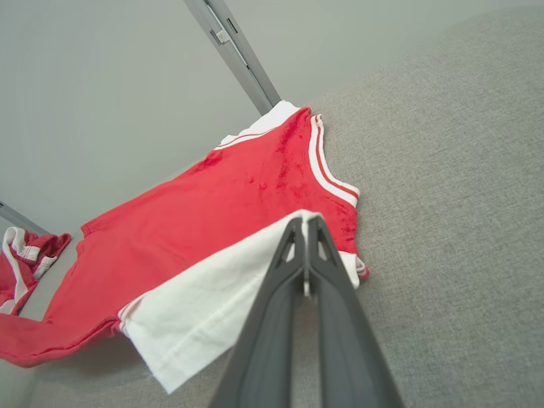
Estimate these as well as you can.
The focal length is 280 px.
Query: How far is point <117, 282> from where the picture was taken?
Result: about 31 centimeters
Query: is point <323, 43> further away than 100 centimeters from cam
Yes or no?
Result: no
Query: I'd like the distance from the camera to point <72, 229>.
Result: about 106 centimeters
